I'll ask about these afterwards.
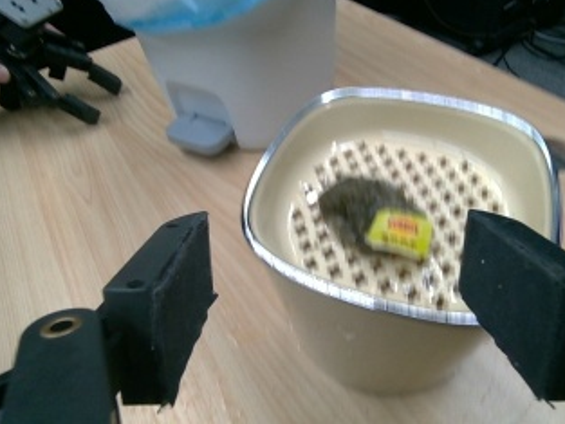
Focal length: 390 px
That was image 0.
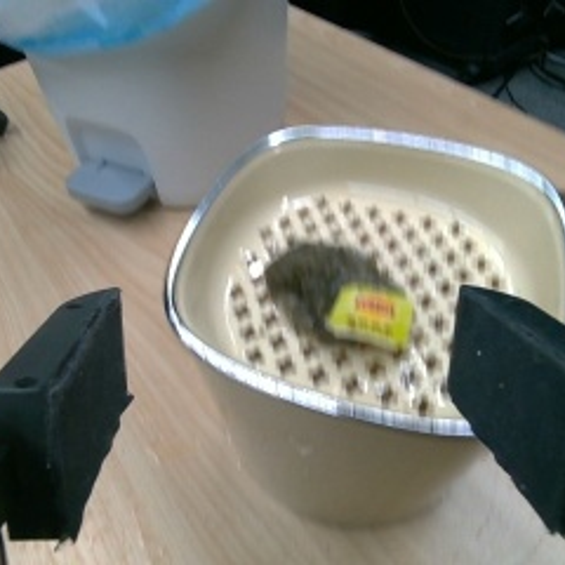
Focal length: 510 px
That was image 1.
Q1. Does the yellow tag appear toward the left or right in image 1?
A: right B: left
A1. A

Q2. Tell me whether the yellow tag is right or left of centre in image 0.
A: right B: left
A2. A

